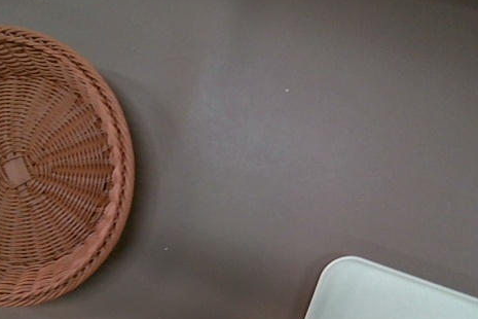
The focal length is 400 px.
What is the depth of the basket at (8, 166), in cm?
41.7
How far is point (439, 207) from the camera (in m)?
0.427
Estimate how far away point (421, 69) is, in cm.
42.1
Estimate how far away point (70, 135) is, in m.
0.452
